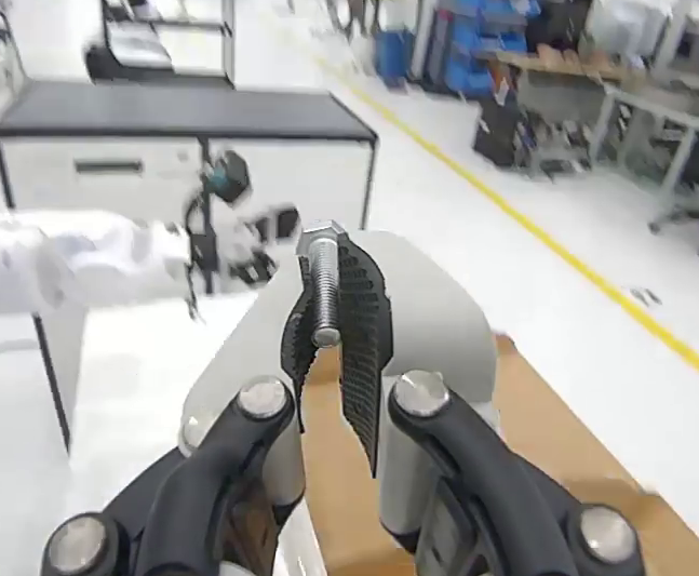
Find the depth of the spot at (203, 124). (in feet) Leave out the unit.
3.5

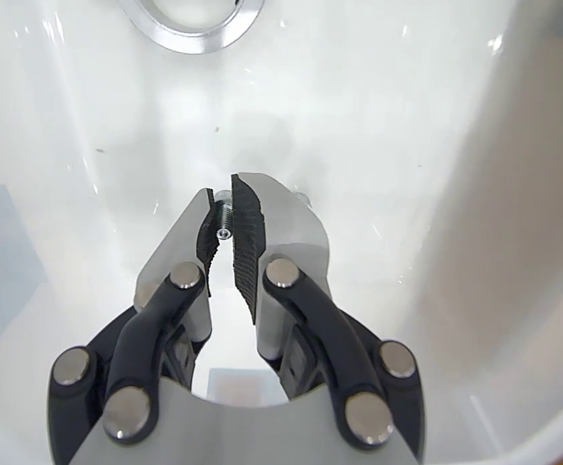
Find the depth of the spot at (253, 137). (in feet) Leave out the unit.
0.4

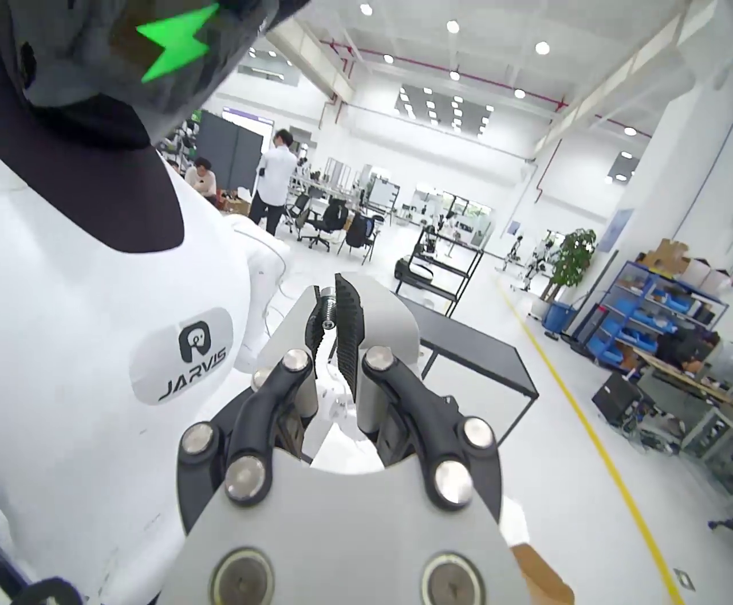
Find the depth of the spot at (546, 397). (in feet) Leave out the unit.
9.7

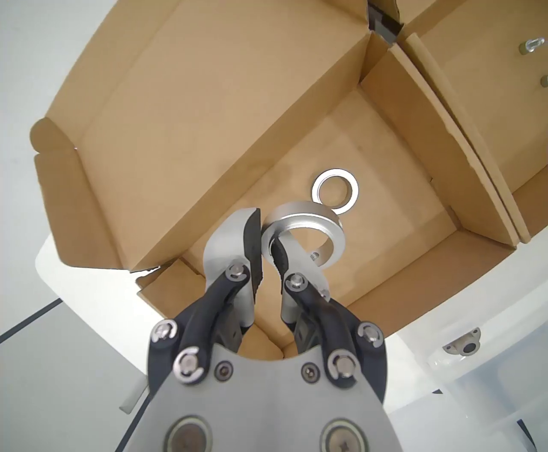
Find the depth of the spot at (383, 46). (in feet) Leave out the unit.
0.5

